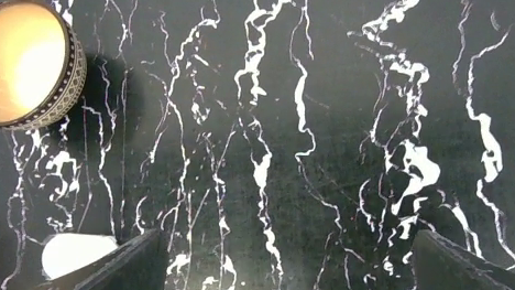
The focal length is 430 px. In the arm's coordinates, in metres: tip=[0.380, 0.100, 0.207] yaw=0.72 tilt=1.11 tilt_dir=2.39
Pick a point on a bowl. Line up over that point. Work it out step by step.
Bowl: pixel (19, 65)
Spot straight below the gripper: (337, 264)
Offset right in the image: about -0.277 m
Offset up in the image: about 0.178 m
Image right, in the arm's axes = (cos(yaw), sin(yaw)) = (cos(0.72), sin(0.72)) = (0.752, 0.659)
Image up, in the arm's axes = (-sin(yaw), cos(yaw)) = (-0.659, 0.752)
Move = offset right * image right + offset up * image up = -0.277 * (0.752, 0.659) + 0.178 * (-0.659, 0.752) = (-0.326, -0.049) m
Target = tip + move = (0.380, 0.100) + (-0.326, -0.049) = (0.054, 0.051) m
Length of the move = sqrt((-0.326)^2 + (-0.049)^2) = 0.330 m
Already lined up (within 0.02 m)? 0.330 >= 0.02, so no
